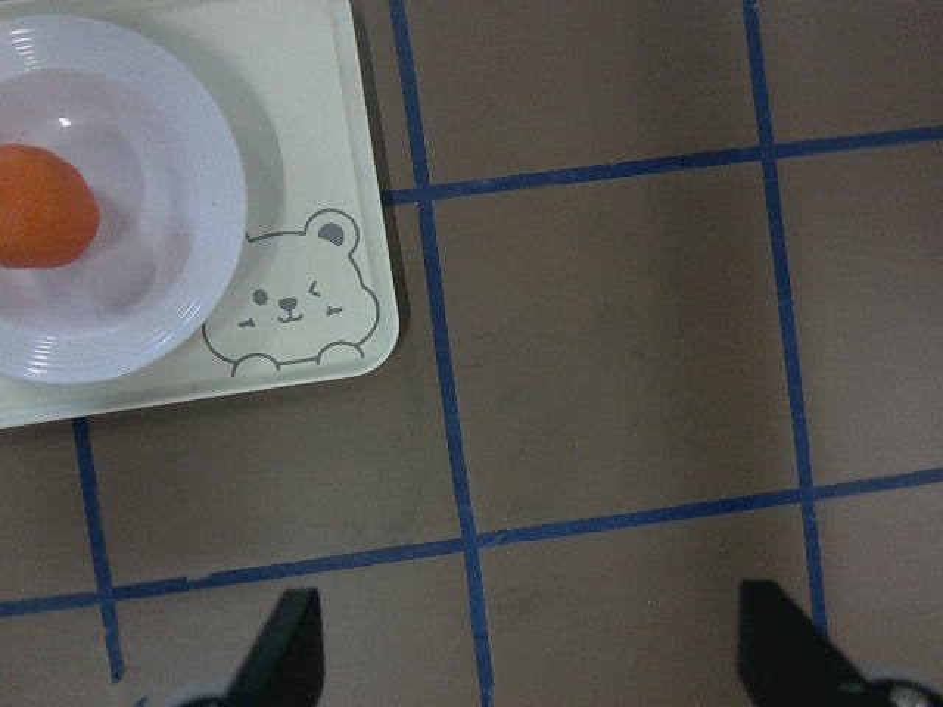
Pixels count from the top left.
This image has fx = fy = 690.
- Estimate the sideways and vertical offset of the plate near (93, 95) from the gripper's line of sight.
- 0.254 metres to the left, 0.190 metres up
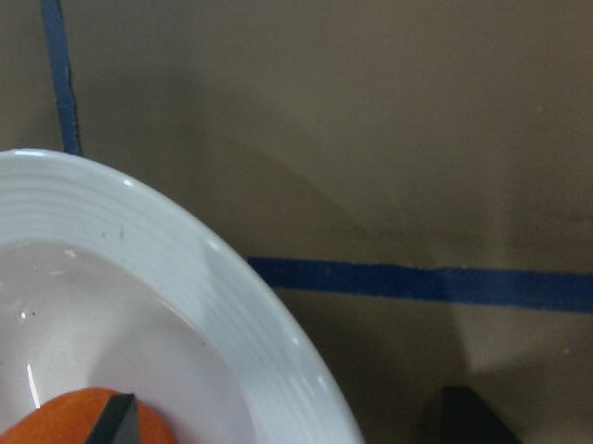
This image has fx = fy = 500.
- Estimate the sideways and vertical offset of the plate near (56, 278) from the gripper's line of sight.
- 0.083 metres to the left, 0.034 metres up
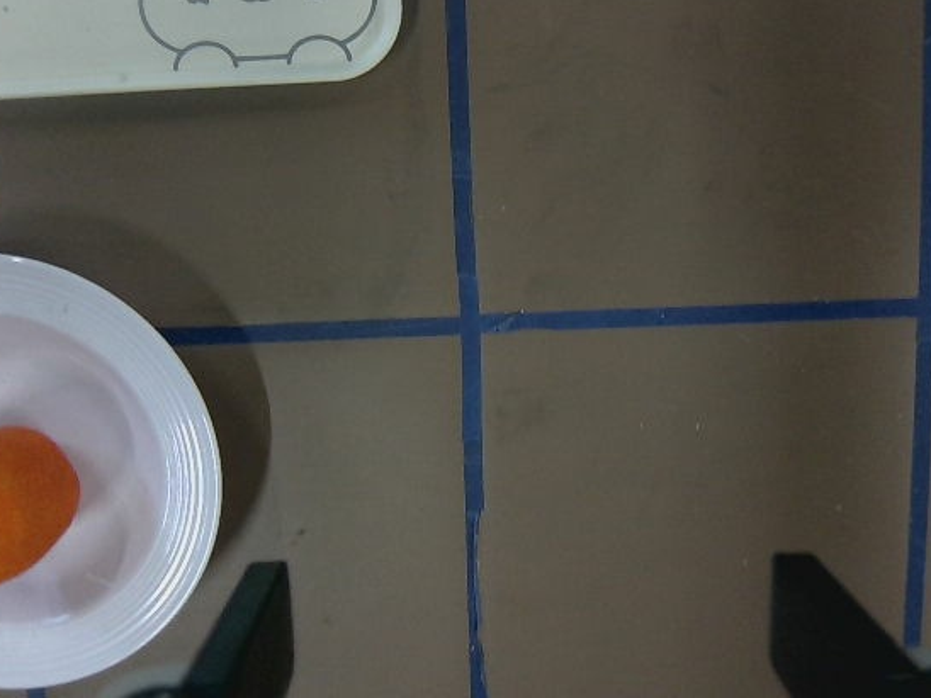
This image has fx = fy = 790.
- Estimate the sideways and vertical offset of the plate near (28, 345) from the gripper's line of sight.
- 0.232 metres to the left, 0.004 metres up
